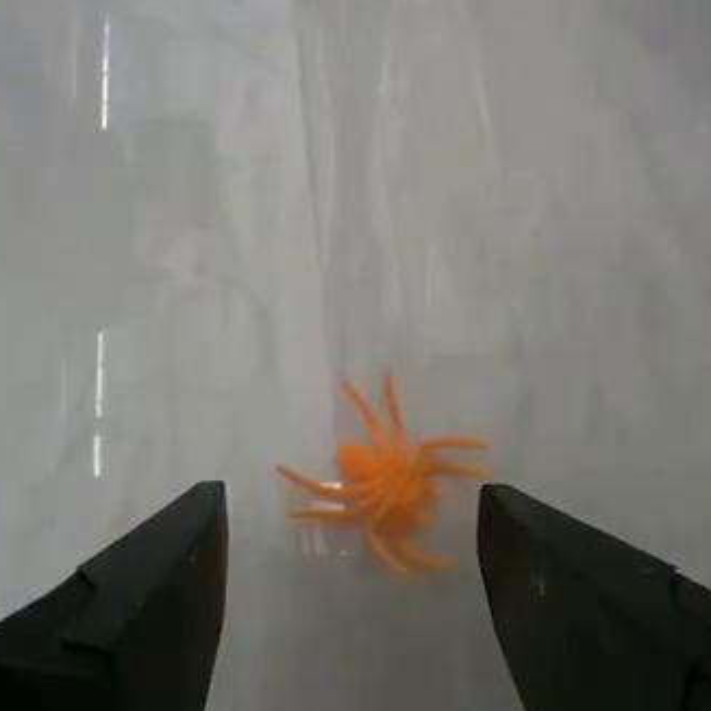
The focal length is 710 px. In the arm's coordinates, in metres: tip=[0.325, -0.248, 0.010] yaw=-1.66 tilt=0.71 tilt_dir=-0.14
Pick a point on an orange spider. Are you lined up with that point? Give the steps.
Orange spider: pixel (377, 477)
Spot straight below the gripper: (348, 525)
Error right in the picture ≈ 0.005 m
Error up in the picture ≈ 0.008 m
Picture right, in the arm's axes = (cos(yaw), sin(yaw)) = (cos(-1.66), sin(-1.66)) = (-0.089, -0.996)
Picture up, in the arm's axes = (-sin(yaw), cos(yaw)) = (0.996, -0.089)
Move = error right · picture right + error up · picture up = 0.005 · (-0.089, -0.996) + 0.008 · (0.996, -0.089) = (0.008, -0.006) m
Goal = tip + move = (0.325, -0.248) + (0.008, -0.006) = (0.333, -0.254) m
Distance to move = √(0.008² + (-0.006)²) = 0.010 m
Lined up (within 0.02 m)? 0.010 < 0.02, so yes
